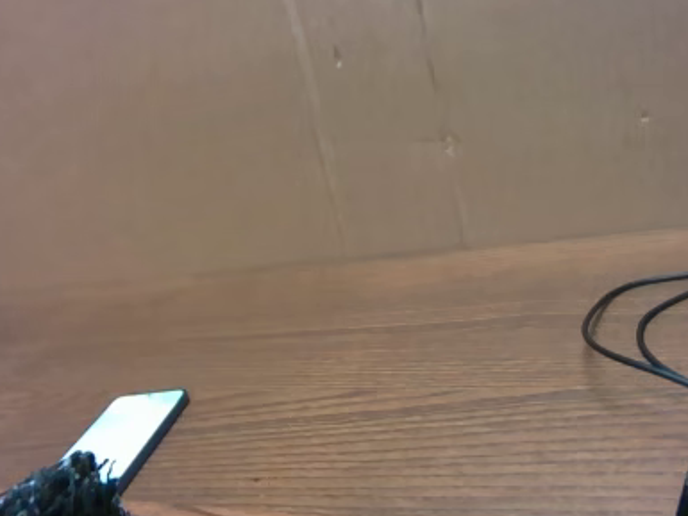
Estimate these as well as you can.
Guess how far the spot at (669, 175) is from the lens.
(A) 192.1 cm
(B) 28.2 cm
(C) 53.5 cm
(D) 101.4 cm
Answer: C
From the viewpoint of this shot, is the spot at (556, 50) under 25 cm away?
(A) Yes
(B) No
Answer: B
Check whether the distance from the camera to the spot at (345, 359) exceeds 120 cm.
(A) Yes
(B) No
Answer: B
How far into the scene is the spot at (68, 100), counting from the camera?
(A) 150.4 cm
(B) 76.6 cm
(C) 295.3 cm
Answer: B
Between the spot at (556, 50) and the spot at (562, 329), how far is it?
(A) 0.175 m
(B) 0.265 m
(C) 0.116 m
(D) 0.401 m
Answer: B
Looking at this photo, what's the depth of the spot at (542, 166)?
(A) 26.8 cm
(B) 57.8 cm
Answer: B
